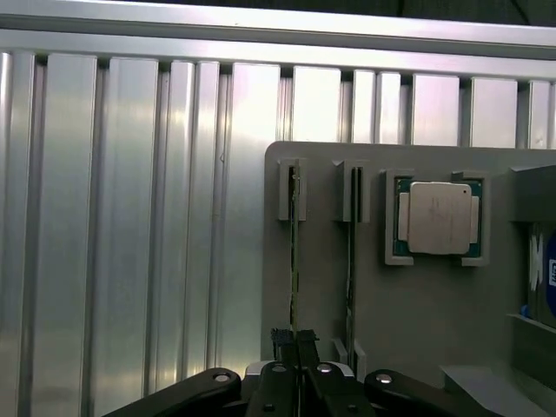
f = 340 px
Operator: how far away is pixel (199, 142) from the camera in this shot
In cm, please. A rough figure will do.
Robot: Estimated at 22 cm.
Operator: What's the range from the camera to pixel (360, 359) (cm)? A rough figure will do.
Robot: It's roughly 19 cm from the lens.
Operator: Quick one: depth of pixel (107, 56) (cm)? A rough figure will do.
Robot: It's 22 cm away.
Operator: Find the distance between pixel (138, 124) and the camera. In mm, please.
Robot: It's roughly 220 mm from the lens.
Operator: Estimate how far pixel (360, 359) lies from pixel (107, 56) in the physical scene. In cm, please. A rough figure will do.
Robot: Estimated: 25 cm.
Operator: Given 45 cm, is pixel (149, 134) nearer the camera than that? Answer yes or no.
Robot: yes
